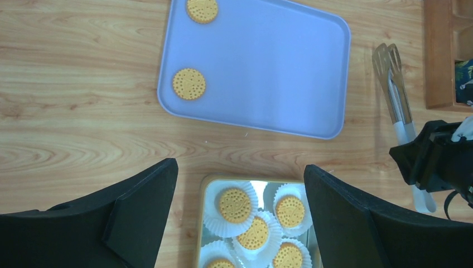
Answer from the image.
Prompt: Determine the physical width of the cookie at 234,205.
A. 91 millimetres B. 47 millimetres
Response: B

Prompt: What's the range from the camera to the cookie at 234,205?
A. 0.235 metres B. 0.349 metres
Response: B

